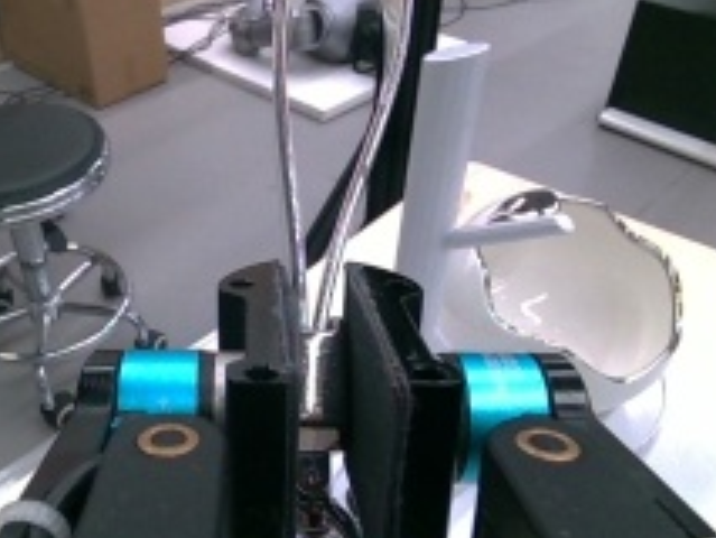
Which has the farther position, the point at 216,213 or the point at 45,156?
the point at 216,213

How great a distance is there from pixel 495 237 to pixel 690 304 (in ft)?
1.265

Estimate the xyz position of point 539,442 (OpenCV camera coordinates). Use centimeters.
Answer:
(1.8, 1.7, 7.5)

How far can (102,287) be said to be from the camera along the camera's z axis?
1429mm

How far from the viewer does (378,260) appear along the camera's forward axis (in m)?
0.595

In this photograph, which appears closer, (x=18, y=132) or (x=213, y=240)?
(x=18, y=132)

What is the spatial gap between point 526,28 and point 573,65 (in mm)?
324

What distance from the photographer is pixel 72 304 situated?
1.275 m

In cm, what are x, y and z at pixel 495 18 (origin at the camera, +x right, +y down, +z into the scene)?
(48.9, -91.5, 281.0)

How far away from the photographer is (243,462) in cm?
7.9

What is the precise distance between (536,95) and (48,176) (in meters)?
1.670

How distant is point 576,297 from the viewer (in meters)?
0.475

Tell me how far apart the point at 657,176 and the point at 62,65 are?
67.10 inches

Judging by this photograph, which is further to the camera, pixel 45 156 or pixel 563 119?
pixel 563 119

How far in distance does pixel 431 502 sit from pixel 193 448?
2.9 centimetres

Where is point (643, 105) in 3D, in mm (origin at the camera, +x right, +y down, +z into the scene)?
(752, -435, 2112)

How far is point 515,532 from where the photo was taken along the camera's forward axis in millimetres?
67

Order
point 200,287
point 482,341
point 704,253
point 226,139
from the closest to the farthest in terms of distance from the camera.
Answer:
point 482,341 < point 704,253 < point 200,287 < point 226,139

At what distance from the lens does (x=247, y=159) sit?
1939 millimetres

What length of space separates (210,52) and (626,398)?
226.3cm

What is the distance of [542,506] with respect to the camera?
0.213ft

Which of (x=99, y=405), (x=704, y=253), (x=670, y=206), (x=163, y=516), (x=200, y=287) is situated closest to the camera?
(x=163, y=516)

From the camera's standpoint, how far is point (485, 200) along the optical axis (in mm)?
692
